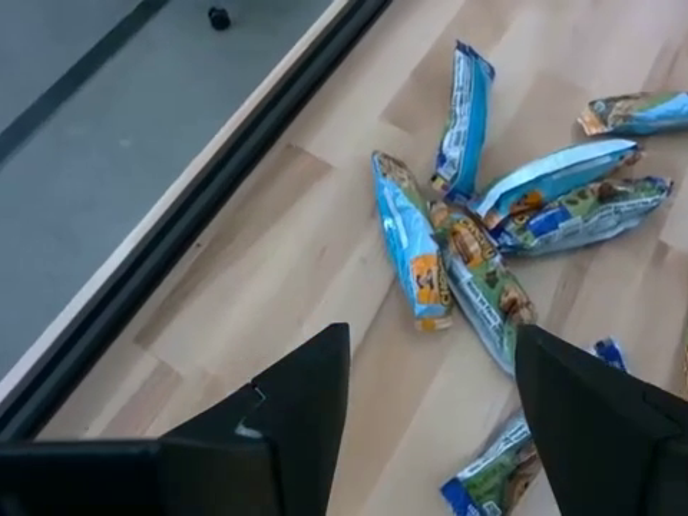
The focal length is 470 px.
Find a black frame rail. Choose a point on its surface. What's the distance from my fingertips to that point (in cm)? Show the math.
Where the fingertips would meet: pixel (434, 343), depth ≈ 11.0 cm
Black frame rail: pixel (35, 400), depth ≈ 26.7 cm
Ahead = object depth - fingertip depth = 26.7 - 11.0 = 15.7 cm
Right of the fingertips ≈ -21.7 cm
Down from the fingertips ≈ 6.1 cm
Distance = sqrt(ahead^2 + right^2 + down^2) = sqrt(15.7^2 + (-21.7)^2 + 6.1^2) = 27.5 cm
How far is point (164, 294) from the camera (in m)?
0.301
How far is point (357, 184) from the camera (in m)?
0.332
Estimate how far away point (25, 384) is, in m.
0.266
